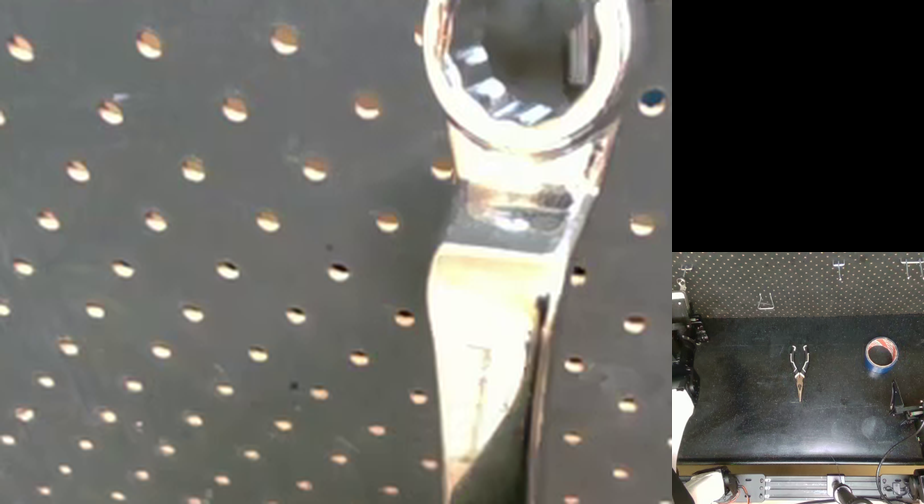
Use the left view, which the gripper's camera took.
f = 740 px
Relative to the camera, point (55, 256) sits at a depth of 18.5 cm.
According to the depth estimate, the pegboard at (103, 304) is 19.1 cm from the camera.
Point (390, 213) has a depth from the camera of 15.2 cm.
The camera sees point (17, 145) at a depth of 16.7 cm.
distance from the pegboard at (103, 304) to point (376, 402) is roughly 7.0 cm
